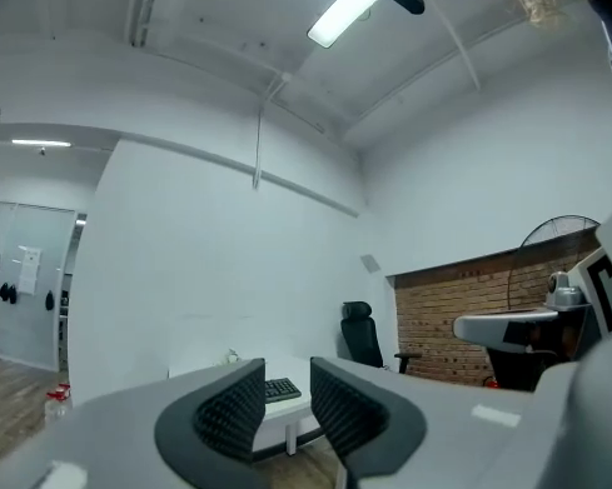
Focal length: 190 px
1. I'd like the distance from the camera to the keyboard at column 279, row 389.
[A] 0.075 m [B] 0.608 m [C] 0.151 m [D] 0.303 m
[B]
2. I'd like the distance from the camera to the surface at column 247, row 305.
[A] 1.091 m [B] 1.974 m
[A]
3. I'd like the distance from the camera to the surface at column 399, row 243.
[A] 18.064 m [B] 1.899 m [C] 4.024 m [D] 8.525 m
[B]
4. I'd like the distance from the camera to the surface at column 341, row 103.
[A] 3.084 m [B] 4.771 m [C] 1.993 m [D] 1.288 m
[C]
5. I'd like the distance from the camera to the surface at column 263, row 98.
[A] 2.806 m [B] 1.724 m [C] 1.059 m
[B]
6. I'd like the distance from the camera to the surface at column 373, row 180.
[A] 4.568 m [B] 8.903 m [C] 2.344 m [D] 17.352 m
[C]
